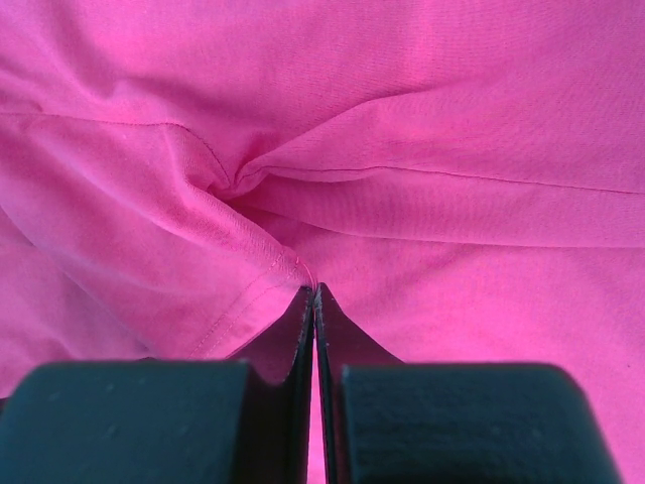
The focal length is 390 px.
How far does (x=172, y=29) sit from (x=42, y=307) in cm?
19.8

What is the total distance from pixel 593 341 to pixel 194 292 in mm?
210

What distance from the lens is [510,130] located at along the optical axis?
164mm

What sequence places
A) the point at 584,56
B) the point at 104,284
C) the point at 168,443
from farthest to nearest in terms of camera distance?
the point at 104,284 → the point at 584,56 → the point at 168,443

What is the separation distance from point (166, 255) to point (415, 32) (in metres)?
0.16

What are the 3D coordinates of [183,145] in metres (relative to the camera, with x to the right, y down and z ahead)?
(-0.062, -0.044, 0.180)

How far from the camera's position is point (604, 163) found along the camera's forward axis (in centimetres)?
16.2

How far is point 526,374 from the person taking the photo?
3.4 cm

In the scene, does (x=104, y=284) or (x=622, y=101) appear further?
(x=104, y=284)

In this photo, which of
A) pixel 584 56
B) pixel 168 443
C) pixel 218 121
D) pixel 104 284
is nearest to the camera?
pixel 168 443

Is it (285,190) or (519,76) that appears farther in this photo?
(285,190)

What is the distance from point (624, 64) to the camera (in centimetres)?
14.8

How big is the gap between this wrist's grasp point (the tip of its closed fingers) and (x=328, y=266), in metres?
0.05

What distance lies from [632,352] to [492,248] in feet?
0.30

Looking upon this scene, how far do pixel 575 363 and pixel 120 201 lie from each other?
0.25 meters

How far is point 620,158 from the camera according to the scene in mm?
160

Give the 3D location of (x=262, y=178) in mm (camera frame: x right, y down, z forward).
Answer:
(-27, -29, 189)

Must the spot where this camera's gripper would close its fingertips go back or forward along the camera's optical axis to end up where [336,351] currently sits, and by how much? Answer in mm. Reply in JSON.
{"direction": "back", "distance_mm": 66}

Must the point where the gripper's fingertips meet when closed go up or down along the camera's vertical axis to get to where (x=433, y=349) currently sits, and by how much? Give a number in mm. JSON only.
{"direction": "down", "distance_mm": 40}

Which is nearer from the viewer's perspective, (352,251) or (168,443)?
(168,443)

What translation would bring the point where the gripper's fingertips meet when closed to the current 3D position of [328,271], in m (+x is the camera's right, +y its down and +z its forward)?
(0.006, -0.004, 0.052)

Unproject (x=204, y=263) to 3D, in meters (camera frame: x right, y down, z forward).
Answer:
(-0.060, 0.012, 0.207)

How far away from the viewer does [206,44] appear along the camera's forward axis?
6.57 inches

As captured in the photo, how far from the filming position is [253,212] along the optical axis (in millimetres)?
201

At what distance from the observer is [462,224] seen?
18.1 centimetres

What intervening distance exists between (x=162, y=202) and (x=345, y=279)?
0.10 m

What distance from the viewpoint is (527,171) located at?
0.17 meters
